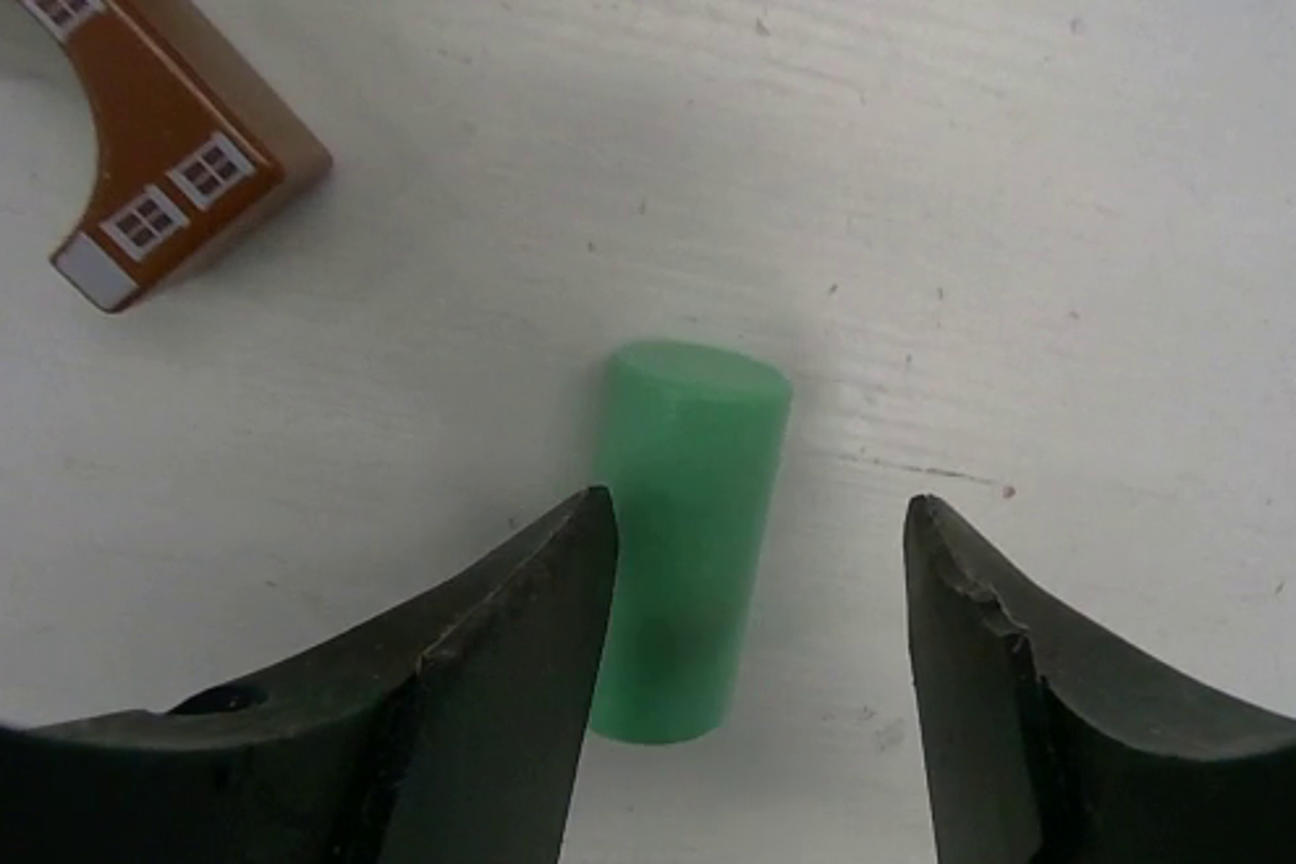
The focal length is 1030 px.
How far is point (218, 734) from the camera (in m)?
0.064
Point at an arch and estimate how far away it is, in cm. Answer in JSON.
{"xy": [132, 106], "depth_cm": 12.2}
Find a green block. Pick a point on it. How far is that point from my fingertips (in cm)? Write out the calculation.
Where the fingertips would meet: pixel (758, 522), depth: about 14.9 cm
Green block: pixel (684, 524), depth: about 16.1 cm
Forward = object depth - fingertip depth = 16.1 - 14.9 = 1.2 cm
Right of the fingertips: about -1.2 cm
Down from the fingertips: about 0.2 cm
Total distance = sqrt(forward^2 + right^2 + down^2) = sqrt(1.2^2 + (-1.2)^2 + 0.2^2) = 1.7 cm
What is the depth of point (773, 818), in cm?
20.6
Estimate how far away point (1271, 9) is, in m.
0.177
